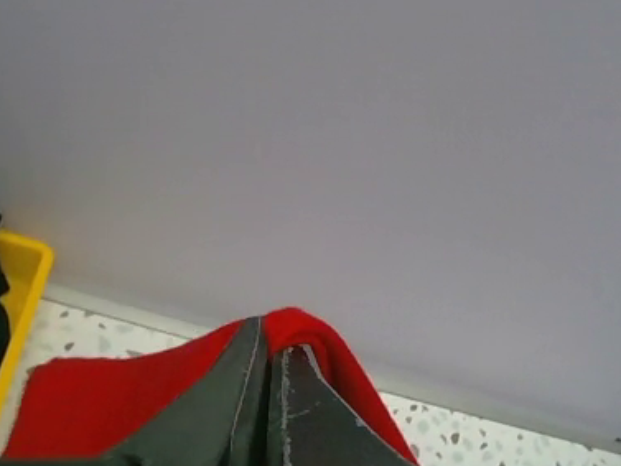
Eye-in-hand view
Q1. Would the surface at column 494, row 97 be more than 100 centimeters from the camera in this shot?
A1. no

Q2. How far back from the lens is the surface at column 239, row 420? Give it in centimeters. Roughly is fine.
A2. It's about 9 centimeters away.

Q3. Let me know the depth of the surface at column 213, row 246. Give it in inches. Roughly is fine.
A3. The depth is 27 inches.

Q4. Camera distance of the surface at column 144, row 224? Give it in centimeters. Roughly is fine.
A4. The surface at column 144, row 224 sits about 67 centimeters away.

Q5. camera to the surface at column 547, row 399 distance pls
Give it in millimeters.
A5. 925 millimeters or so.

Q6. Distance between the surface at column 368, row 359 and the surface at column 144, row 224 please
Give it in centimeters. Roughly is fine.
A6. Looks like 35 centimeters.

